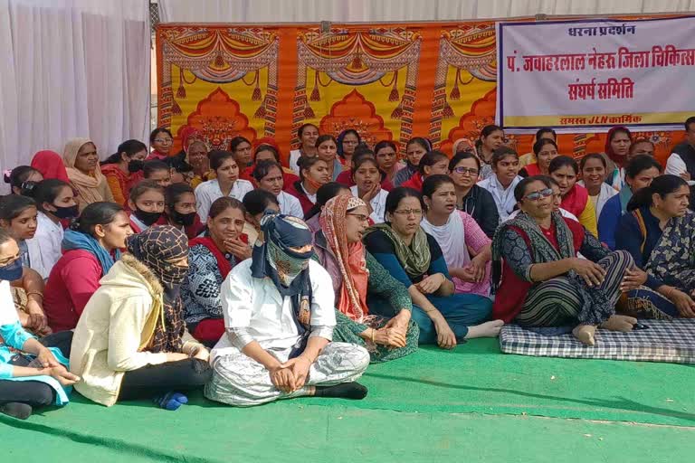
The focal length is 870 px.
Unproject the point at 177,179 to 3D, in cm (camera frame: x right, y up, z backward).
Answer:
(-139, 43, -714)

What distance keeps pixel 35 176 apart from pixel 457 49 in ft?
13.8

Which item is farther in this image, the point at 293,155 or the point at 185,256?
the point at 293,155

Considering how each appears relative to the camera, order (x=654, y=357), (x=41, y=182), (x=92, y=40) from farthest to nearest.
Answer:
(x=92, y=40) > (x=41, y=182) > (x=654, y=357)

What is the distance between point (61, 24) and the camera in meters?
7.23

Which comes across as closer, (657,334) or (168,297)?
(168,297)

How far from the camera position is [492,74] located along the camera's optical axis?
26.7 feet

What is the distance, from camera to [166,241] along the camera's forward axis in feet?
11.5

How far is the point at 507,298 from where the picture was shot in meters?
4.86

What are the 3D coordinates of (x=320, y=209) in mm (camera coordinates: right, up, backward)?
(-164, 137, -5387)

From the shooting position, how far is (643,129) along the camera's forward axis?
26.3 ft

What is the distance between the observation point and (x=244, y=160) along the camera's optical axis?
7.44 metres

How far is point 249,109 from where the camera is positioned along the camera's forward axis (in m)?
8.49

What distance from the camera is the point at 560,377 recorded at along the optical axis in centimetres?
407

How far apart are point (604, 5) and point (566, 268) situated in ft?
14.9

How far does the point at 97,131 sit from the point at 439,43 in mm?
3264

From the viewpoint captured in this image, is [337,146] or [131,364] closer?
[131,364]

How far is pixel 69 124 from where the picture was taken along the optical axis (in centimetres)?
737

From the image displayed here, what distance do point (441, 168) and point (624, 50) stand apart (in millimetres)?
2901

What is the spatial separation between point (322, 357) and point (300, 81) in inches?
199

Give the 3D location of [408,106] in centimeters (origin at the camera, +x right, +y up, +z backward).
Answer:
(58, 119, -830)

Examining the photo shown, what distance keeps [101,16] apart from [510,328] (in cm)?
495

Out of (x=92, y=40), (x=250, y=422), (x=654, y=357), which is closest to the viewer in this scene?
(x=250, y=422)
